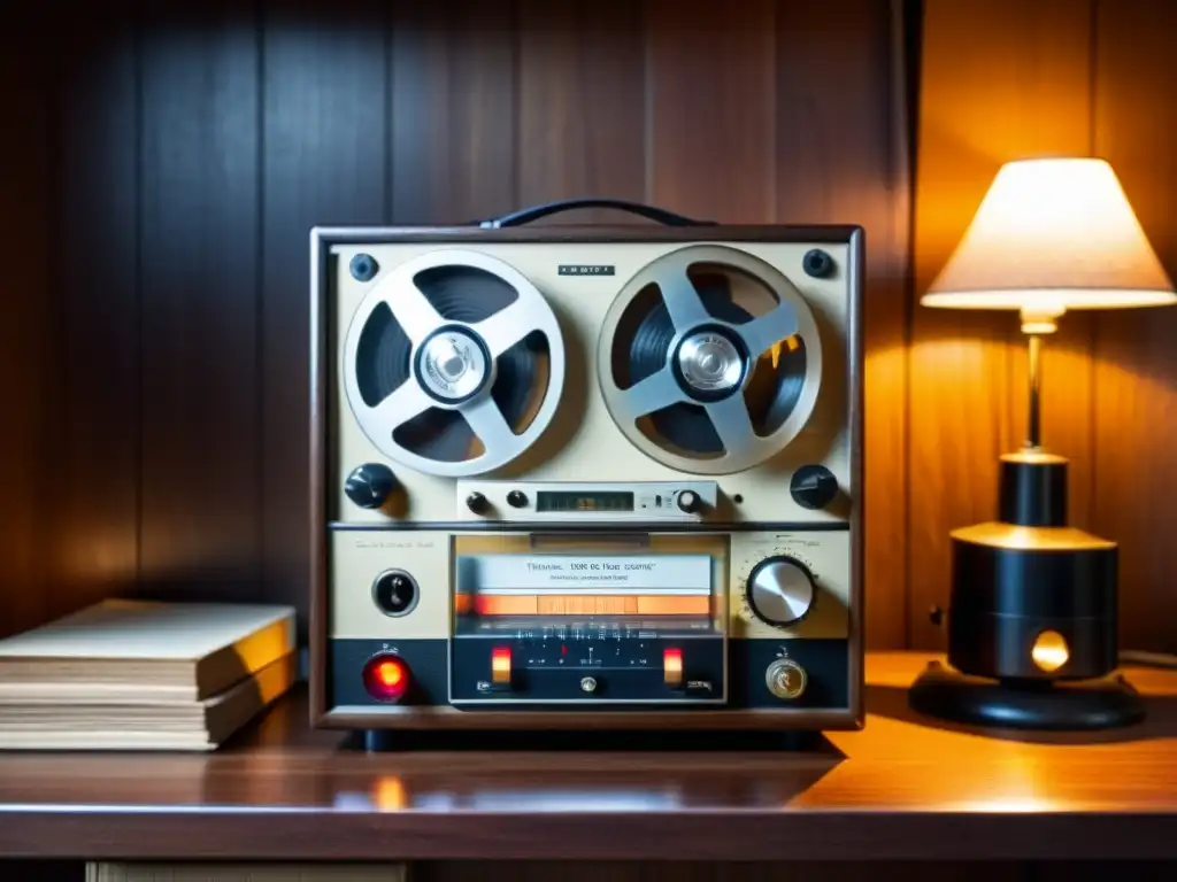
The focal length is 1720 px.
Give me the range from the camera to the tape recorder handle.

1.42 m

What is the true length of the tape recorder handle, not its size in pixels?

0.19 m

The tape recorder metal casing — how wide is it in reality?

0.42 m

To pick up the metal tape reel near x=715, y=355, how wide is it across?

0.17 m

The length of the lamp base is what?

0.19 m

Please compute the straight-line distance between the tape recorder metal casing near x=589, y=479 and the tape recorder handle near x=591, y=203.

0.25 m

